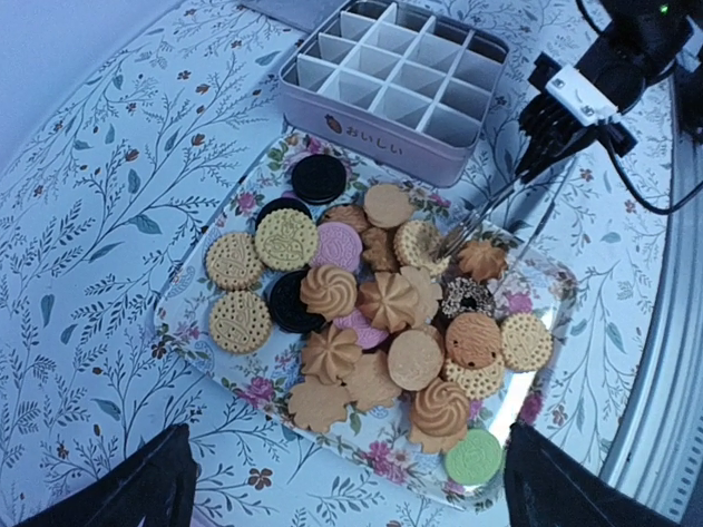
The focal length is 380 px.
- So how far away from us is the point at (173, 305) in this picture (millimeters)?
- 275 mm
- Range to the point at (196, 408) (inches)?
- 10.1 in
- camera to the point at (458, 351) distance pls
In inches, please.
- 10.0 in
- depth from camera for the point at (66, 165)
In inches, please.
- 12.9 in
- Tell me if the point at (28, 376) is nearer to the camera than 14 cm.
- nope
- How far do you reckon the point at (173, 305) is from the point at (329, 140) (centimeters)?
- 20.1 cm
